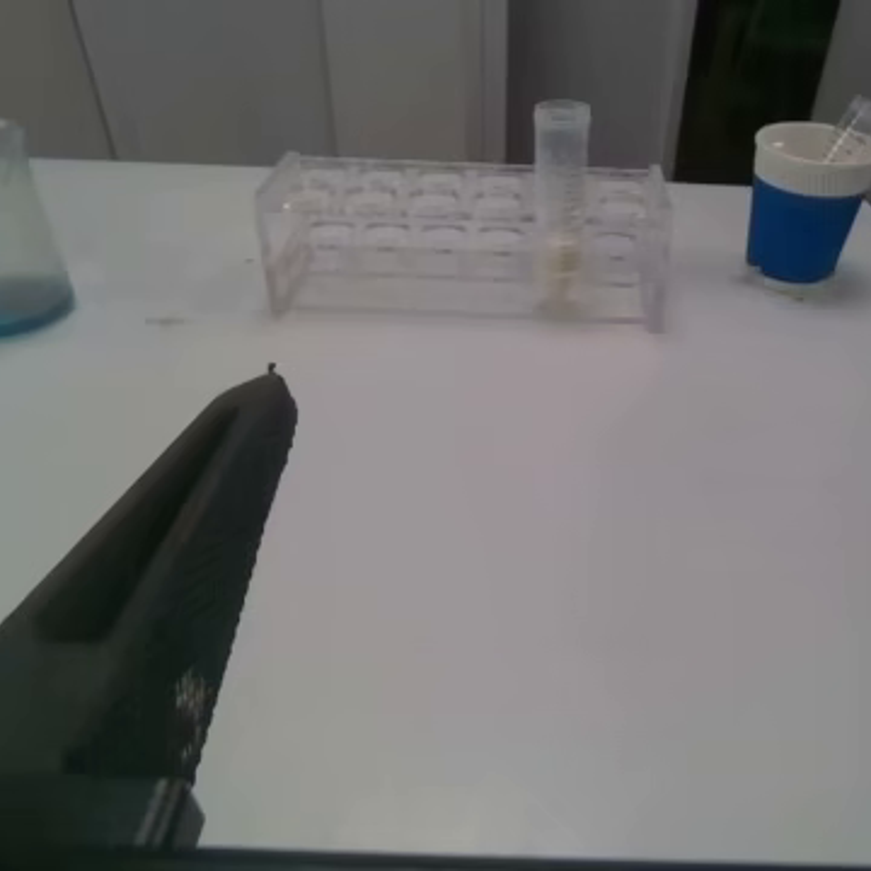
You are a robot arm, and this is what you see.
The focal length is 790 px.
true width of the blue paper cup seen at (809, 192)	0.062 m
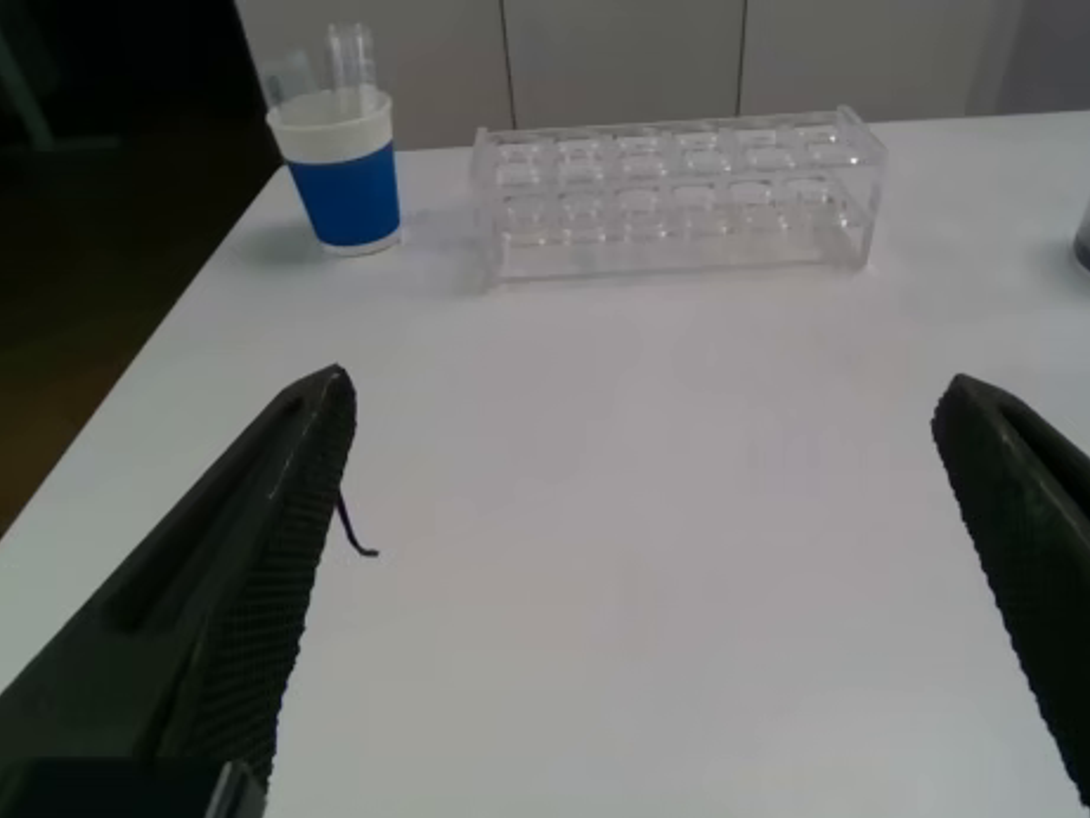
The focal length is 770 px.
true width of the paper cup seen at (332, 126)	0.063 m
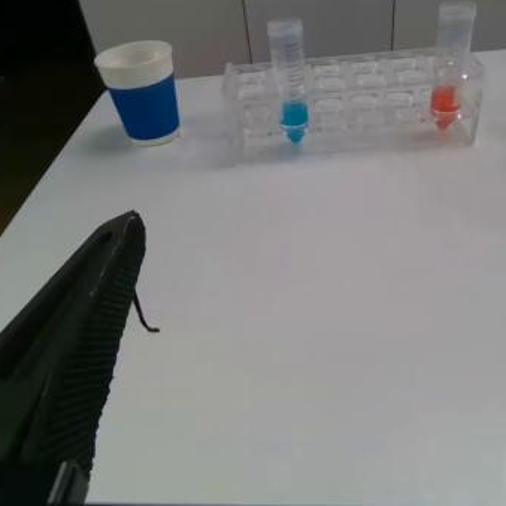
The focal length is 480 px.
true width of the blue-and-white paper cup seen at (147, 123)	0.065 m
